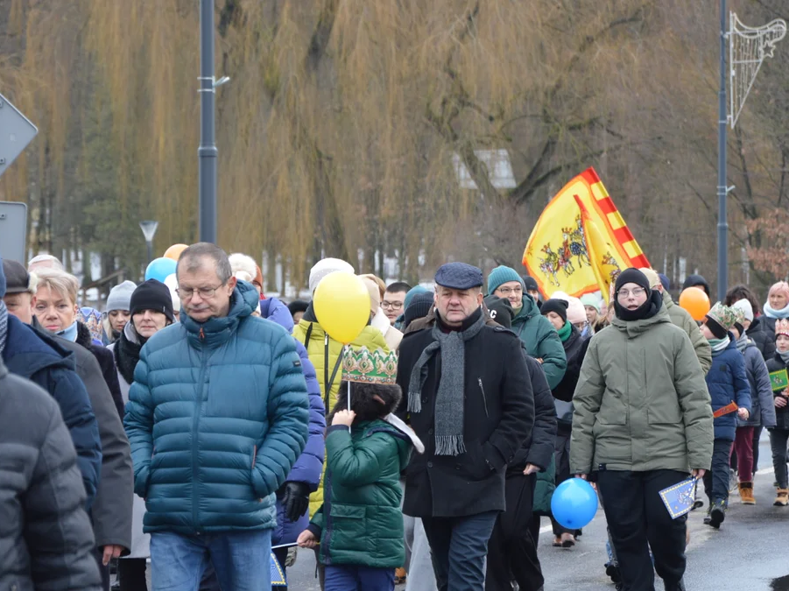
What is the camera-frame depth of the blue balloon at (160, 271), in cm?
1520.2
